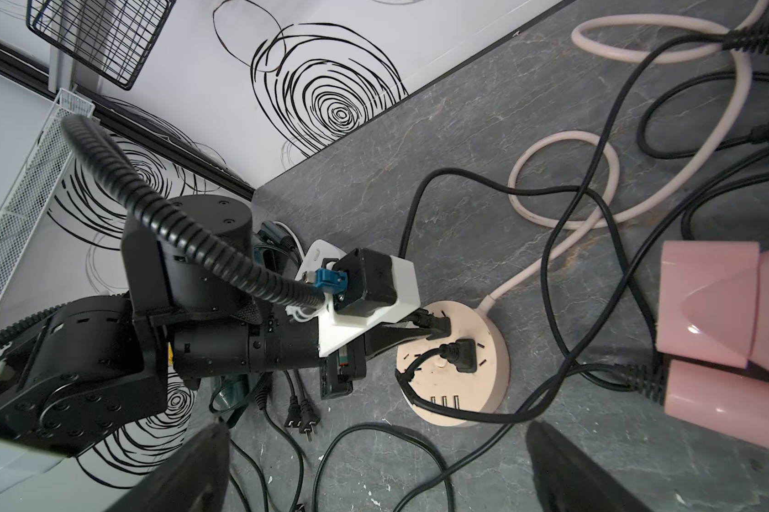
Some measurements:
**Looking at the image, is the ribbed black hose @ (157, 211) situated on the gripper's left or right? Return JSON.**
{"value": "left"}

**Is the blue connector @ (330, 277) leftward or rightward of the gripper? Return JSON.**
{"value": "left"}

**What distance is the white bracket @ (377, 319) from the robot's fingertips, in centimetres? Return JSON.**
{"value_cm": 9.7}

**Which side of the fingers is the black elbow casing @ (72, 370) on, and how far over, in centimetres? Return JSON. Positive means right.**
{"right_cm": -16.8}

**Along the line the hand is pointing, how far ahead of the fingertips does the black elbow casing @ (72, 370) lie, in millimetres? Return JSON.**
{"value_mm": 60}

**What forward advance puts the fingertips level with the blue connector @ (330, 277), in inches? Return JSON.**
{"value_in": 3.4}

